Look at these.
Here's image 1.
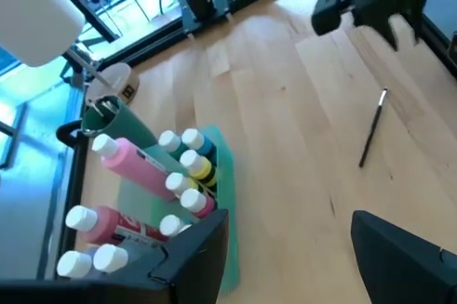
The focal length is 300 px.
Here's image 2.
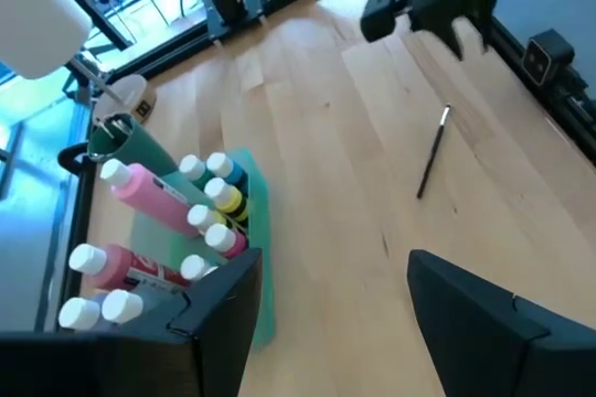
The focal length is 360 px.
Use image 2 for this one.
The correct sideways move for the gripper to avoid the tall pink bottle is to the right.
